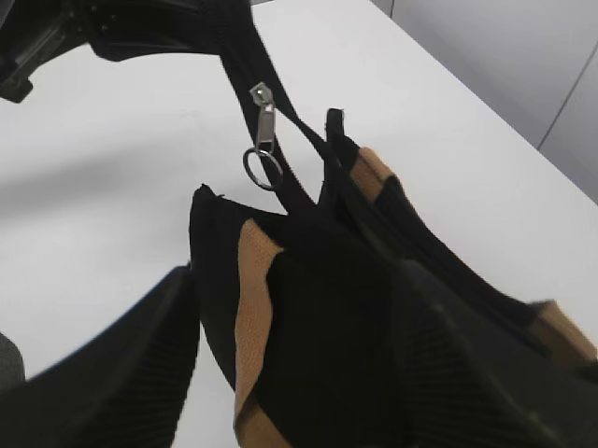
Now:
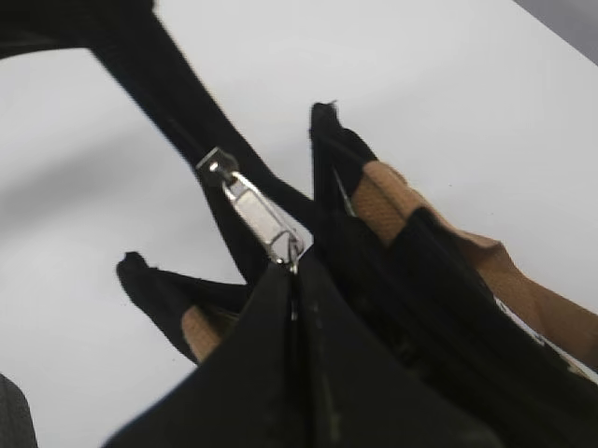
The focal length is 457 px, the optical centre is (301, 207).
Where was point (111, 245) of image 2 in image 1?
[116, 232]
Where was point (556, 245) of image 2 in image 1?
[488, 270]
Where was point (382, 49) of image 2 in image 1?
[364, 107]
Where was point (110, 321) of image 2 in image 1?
[108, 294]
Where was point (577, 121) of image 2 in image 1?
[511, 181]
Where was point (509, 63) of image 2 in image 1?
[462, 132]
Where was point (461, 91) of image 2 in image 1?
[423, 147]
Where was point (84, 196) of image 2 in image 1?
[96, 190]
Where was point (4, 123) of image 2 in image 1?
[27, 121]
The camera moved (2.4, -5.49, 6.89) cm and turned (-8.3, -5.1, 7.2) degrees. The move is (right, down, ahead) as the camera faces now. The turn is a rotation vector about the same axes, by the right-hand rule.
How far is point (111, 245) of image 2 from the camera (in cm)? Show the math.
In image 1: (116, 232)
Lens distortion: small
Corrected for the turn = (116, 232) rotated by (8.3, 5.1, -7.2) degrees = (162, 186)
Disparity in y = 186 − 245 = -59 px
Pixels from centre = 186 − 207 = -21 px
Depth = (focal length × move down − pixels from centre × move ahead) ÷ disparity = (457 × (-5.49) − (-21) × 6.89) ÷ (-59) = (-2508.93 − (-144.69)) ÷ (-59) = -2364.24 ÷ (-59) = 40.1 cm
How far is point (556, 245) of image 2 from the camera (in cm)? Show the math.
In image 1: (488, 270)
Lens distortion: small
Corrected for the turn = (488, 270) rotated by (8.3, 5.1, -7.2) degrees = (539, 177)
Disparity in y = 177 − 245 = -68 px
Pixels from centre = 177 − 207 = -30 px
Depth = (focal length × move down − pixels from centre × move ahead) ÷ disparity = (457 × (-5.49) − (-30) × 6.89) ÷ (-68) = (-2508.93 − (-206.7)) ÷ (-68) = -2302.23 ÷ (-68) = 33.9 cm
